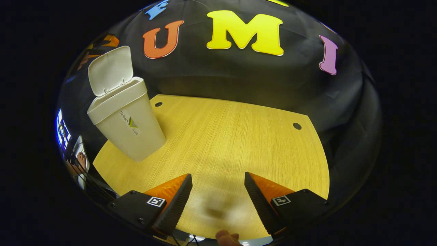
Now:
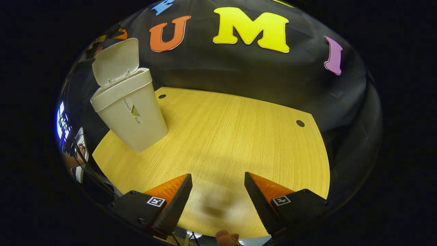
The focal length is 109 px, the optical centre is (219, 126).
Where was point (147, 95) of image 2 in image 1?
[143, 107]
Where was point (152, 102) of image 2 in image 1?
[149, 113]
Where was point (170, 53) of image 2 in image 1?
[164, 60]
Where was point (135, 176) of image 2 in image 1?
[137, 184]
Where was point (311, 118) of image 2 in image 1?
[307, 119]
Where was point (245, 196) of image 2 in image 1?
[246, 199]
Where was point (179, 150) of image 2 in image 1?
[178, 159]
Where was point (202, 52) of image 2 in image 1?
[196, 58]
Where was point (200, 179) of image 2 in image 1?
[201, 184]
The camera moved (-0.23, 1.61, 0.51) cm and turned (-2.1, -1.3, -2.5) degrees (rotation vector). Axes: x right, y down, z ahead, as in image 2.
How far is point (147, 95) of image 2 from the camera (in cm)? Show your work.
In image 1: (143, 107)
Lens distortion: too large to triangulate
Depth ≈ 24.6 cm
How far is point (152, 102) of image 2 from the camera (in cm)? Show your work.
In image 1: (149, 113)
Lens distortion: too large to triangulate
Depth ≈ 27.6 cm
